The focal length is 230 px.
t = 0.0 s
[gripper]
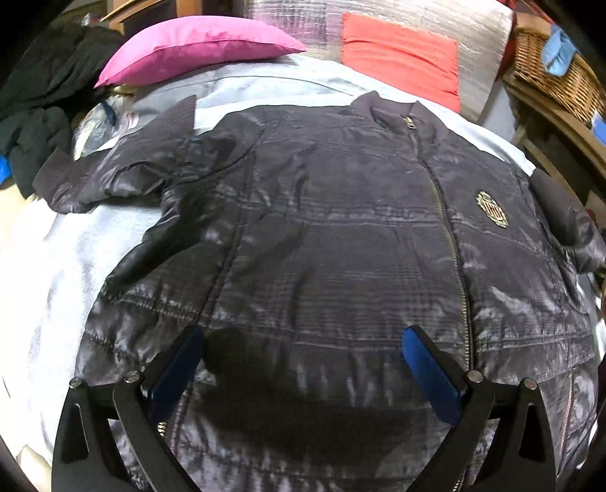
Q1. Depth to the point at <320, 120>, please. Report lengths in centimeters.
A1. 28.2

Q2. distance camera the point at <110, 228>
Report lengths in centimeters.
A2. 17.7

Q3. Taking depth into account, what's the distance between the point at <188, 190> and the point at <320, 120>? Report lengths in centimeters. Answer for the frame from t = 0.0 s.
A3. 22.4

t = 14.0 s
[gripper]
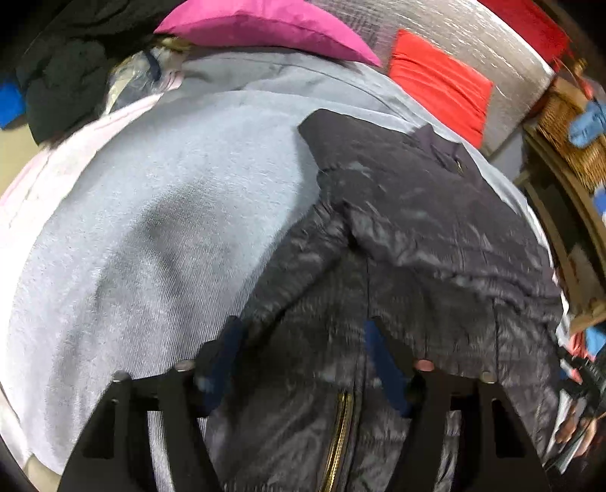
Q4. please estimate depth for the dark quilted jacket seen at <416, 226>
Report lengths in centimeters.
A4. 18.3

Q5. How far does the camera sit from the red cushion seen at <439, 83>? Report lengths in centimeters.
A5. 51.0

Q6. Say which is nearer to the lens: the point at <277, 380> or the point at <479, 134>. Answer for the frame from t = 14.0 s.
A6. point at <277, 380>

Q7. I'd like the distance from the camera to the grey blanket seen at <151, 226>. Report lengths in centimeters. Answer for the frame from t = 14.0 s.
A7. 15.9

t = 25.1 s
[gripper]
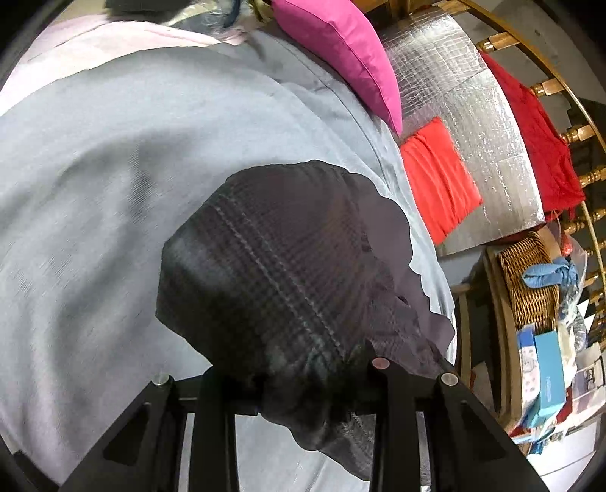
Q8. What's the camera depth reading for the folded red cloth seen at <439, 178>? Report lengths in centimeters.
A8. 74.1

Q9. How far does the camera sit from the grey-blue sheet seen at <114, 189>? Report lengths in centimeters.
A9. 11.2

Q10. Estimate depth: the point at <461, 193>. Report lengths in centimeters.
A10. 76.7

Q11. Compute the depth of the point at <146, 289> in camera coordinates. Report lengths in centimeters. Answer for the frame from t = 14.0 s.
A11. 13.7

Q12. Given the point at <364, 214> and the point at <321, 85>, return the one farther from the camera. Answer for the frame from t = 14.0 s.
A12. point at <321, 85>

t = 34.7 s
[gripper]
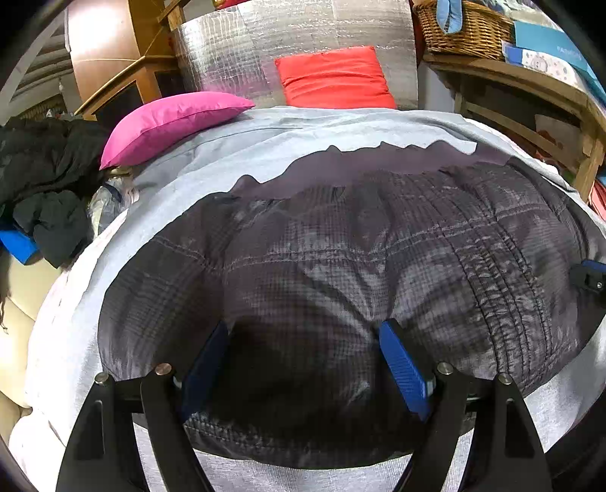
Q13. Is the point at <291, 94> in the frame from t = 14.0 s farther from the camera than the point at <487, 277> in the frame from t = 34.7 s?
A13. Yes.

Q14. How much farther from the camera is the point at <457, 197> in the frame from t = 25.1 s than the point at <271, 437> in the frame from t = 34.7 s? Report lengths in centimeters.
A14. 68.8

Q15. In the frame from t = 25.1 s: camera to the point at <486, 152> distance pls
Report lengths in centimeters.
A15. 67.1

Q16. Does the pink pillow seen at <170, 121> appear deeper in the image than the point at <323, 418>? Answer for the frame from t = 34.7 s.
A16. Yes.

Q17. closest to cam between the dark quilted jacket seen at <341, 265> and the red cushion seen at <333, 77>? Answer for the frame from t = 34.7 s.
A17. dark quilted jacket

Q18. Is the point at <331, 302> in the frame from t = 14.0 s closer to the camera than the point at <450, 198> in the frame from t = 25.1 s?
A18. Yes.

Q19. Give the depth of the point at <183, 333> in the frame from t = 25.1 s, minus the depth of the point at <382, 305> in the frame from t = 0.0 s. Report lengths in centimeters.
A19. -5.1

